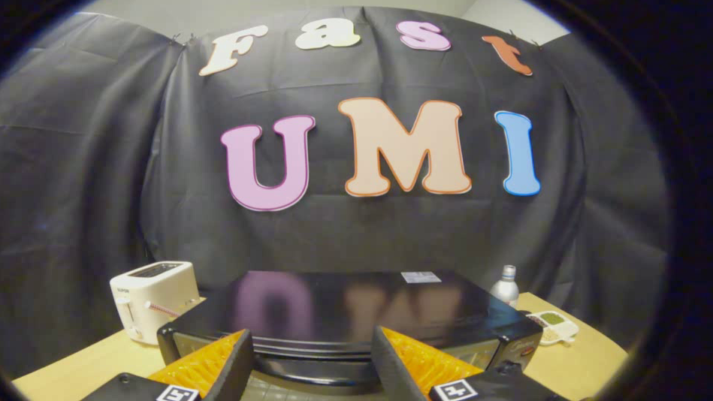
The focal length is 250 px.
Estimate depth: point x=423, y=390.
6.5 cm

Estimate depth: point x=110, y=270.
44.6 cm

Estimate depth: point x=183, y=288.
38.8 cm

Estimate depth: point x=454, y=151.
67.0 cm

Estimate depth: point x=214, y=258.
65.3 cm

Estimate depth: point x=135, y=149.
57.4 cm

